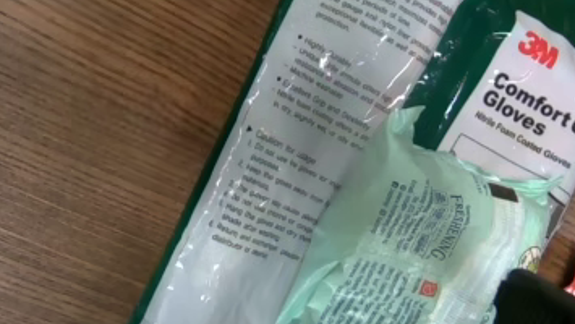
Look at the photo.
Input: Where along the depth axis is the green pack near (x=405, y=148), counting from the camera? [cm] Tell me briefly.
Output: Relative to the camera, the green pack near (x=405, y=148) sits at a depth of 15.1 cm.
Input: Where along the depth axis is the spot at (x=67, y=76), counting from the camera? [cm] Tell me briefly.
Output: Relative to the camera, the spot at (x=67, y=76) sits at a depth of 16.5 cm.
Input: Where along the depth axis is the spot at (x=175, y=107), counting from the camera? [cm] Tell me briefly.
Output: Relative to the camera, the spot at (x=175, y=107) sits at a depth of 17.5 cm.
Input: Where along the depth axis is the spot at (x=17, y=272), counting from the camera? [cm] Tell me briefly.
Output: Relative to the camera, the spot at (x=17, y=272) sits at a depth of 17.2 cm.
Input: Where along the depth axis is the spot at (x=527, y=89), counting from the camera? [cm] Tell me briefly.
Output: Relative to the camera, the spot at (x=527, y=89) sits at a depth of 18.9 cm.
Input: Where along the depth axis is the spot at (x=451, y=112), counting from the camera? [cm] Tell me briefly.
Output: Relative to the camera, the spot at (x=451, y=112) sits at a depth of 18.6 cm.
